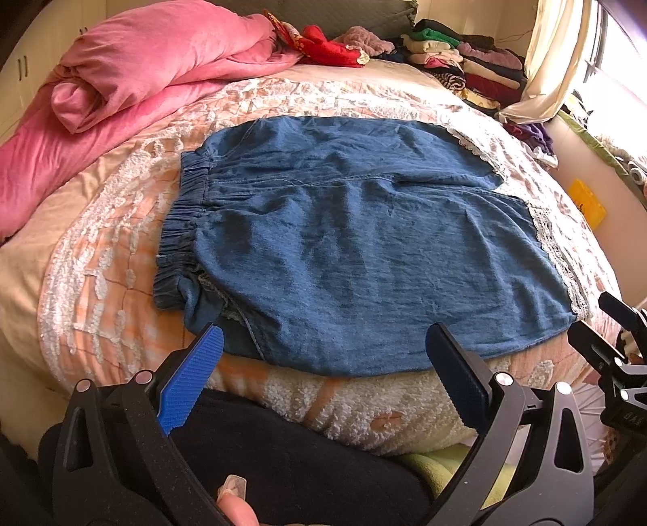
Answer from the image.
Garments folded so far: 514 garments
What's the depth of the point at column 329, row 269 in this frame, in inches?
Maybe 7.5 inches.

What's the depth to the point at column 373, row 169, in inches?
I'd say 10.3 inches.

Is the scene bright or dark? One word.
Bright

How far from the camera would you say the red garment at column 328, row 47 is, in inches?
29.9 inches.

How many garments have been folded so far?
514 garments have been folded so far.

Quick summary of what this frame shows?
A blue denim garment is laid out on a bed with a patterned cover, with gripper jaws in the foreground, a pink blanket at the left and stacked clothes at the back.

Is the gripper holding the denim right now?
No, the denim is lying flat on the bed and the jaws are open.

